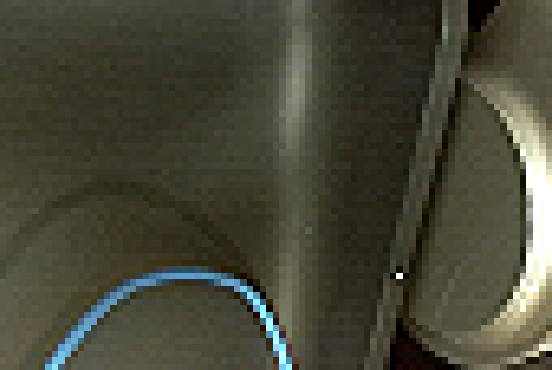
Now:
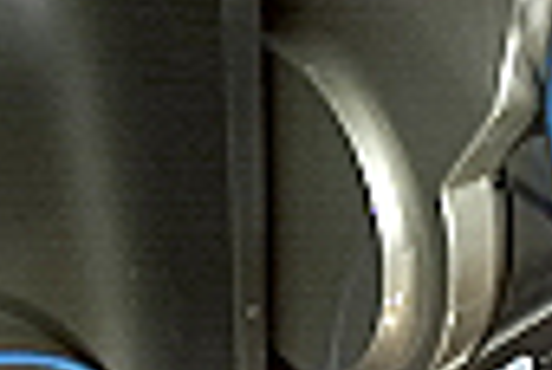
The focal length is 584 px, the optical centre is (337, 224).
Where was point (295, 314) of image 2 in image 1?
[432, 287]
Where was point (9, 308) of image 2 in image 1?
[222, 242]
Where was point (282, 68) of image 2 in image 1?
[472, 97]
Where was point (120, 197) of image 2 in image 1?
[316, 173]
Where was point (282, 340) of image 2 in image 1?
[414, 304]
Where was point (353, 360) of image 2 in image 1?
[479, 323]
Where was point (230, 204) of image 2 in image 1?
[407, 193]
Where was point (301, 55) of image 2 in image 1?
[491, 91]
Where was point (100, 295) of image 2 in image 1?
[282, 245]
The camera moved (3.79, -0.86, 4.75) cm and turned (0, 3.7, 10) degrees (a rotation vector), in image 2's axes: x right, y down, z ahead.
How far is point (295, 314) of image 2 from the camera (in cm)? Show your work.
Match in image 1: (432, 287)
Lens distortion: small
Without the rotation = (432, 287) rotated by (0, -3.7, -10) degrees = (403, 272)
Parallax in x = 403 − 295 = 108 px
Pixels from centre = 403 − 337 = 66 px
Depth = (focal length × move right − pixels from centre × move ahead) ÷ parallax = (584 × 3.79 − 66 × 4.75) ÷ 108 = (2213.36 − 313.5) ÷ 108 = 1899.86 ÷ 108 = 17.6 cm
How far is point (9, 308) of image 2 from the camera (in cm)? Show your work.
Match in image 1: (222, 242)
Lens distortion: small
Without the rotation = (222, 242) rotated by (0, -3.7, -10) degrees = (187, 266)
Parallax in x = 187 − 9 = 178 px
Pixels from centre = 187 − 337 = -150 px
Depth = (focal length × move right − pixels from centre × move ahead) ÷ parallax = (584 × 3.79 − (-150) × 4.75) ÷ 178 = (2213.36 − (-712.5)) ÷ 178 = 2925.86 ÷ 178 = 16.4 cm
